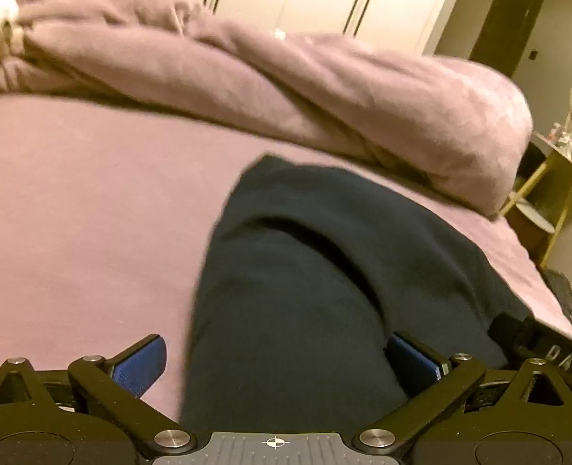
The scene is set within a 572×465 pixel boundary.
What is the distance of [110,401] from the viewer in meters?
0.068

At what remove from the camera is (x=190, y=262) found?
0.945ft

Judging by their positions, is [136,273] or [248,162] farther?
[248,162]

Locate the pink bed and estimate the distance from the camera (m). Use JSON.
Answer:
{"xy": [40, 235], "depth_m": 0.247}

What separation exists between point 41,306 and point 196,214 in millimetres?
180

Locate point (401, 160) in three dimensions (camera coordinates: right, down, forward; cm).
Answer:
(20.0, -12.6, 56.8)

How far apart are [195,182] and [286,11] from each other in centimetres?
171.6

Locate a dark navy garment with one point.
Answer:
(320, 281)

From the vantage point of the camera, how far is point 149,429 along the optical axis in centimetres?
6.0

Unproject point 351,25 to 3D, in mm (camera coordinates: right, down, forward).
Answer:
(374, -1158, 1656)

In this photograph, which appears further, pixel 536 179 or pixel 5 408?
pixel 536 179

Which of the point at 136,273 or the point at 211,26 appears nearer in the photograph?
the point at 136,273

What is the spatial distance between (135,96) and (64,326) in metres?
0.439

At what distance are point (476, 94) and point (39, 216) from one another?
65.6 centimetres

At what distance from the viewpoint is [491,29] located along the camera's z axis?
2.448m

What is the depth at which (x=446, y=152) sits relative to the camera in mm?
510

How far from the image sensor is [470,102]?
49.7 cm

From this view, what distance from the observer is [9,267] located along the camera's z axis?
210mm

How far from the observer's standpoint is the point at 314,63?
1.683ft
